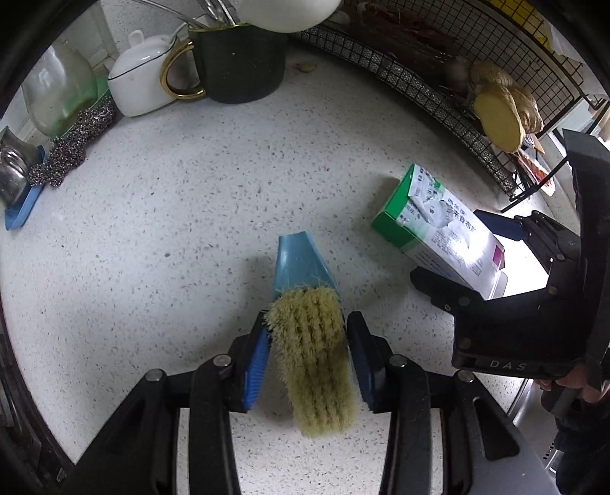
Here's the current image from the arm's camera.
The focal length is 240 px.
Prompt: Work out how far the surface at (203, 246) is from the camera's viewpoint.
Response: Roughly 13.9 centimeters.

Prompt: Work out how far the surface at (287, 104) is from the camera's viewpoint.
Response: Roughly 17.6 centimeters.

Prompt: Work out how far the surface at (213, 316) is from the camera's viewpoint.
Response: Roughly 13.0 centimeters.

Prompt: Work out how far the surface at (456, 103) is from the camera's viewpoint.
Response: Roughly 14.5 centimeters.

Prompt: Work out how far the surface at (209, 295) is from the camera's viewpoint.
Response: Roughly 13.2 centimeters.

